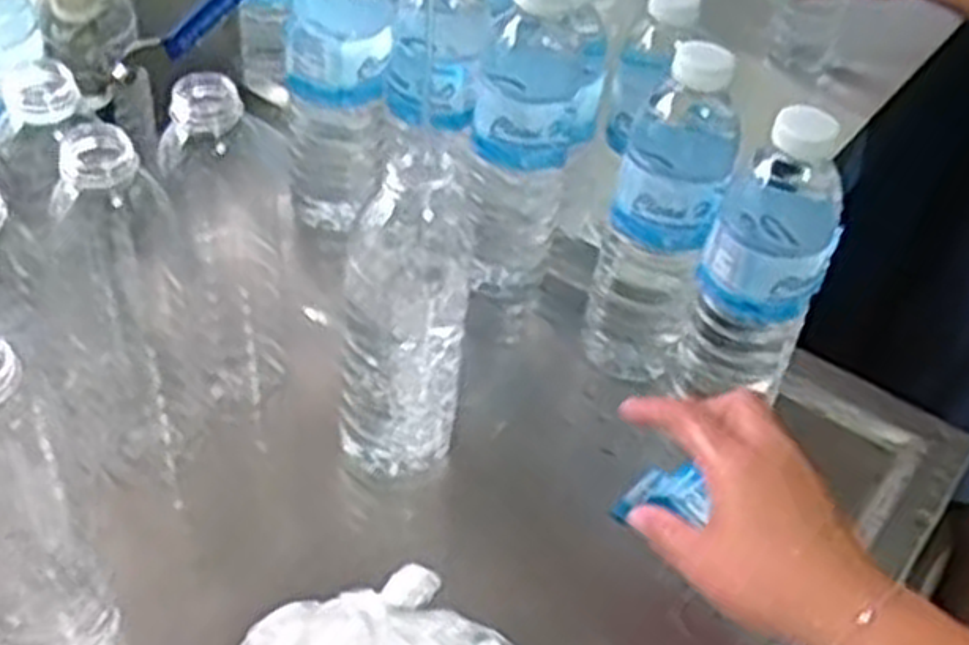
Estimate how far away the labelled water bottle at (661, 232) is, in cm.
67.5
